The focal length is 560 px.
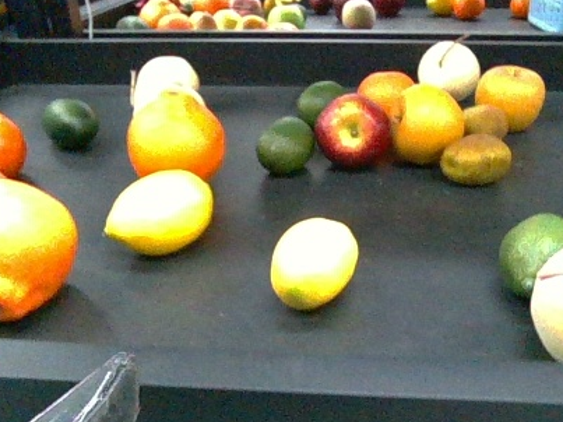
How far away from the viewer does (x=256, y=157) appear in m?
0.67

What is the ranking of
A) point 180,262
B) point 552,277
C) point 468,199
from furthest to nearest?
point 468,199
point 180,262
point 552,277

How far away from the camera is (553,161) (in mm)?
642

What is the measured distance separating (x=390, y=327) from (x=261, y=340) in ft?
0.29

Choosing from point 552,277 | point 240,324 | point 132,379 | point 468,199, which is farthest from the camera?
point 468,199

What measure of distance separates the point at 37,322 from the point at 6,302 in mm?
32

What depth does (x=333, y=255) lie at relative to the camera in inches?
15.49

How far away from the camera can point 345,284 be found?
42.3cm

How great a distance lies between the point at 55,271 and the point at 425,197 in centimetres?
35.5

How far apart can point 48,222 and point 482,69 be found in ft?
2.27

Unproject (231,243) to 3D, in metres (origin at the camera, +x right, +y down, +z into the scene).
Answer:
(-0.043, 0.029, 0.489)

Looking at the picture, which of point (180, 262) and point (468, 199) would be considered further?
point (468, 199)

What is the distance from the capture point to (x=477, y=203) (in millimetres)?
550

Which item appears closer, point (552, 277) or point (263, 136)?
point (552, 277)

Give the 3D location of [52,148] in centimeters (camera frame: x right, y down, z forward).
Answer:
(-28.4, -7.6, 71.3)

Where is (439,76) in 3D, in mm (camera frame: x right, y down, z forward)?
(222, -189, 784)

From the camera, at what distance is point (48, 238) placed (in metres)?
0.39

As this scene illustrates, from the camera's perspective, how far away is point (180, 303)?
0.41 metres

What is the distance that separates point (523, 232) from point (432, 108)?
251 mm

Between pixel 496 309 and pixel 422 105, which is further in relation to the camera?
pixel 422 105

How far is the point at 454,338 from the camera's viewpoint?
36.1 cm

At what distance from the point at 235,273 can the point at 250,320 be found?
0.06 m

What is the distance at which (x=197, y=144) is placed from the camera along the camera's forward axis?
1.868 ft
